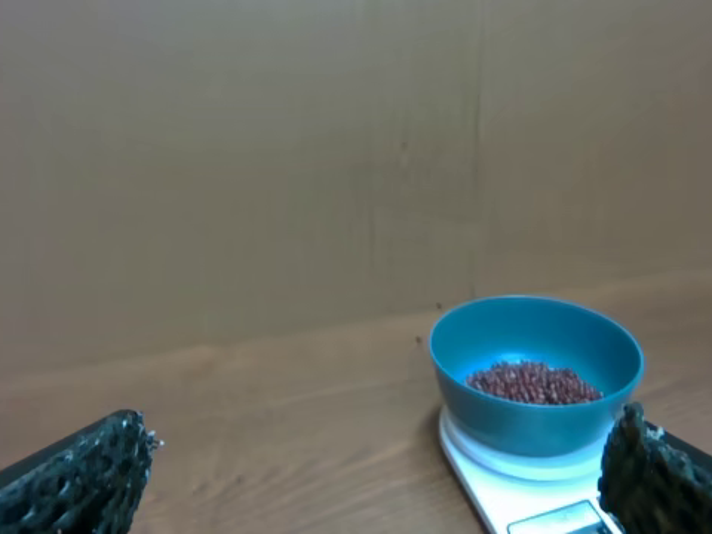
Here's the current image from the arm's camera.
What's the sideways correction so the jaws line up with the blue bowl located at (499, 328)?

Right 11.2 cm.

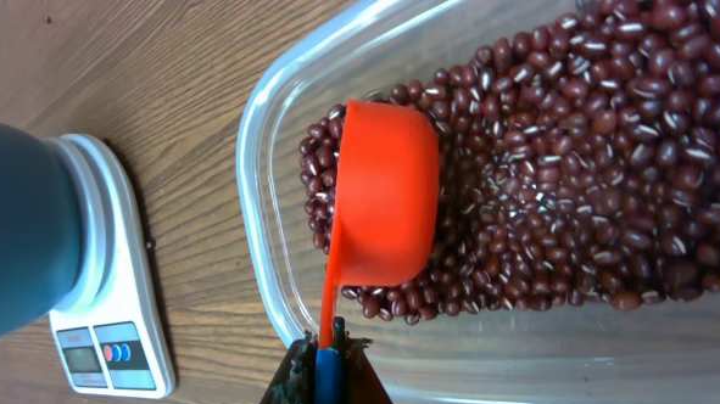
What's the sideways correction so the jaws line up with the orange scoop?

Right 1.4 cm.

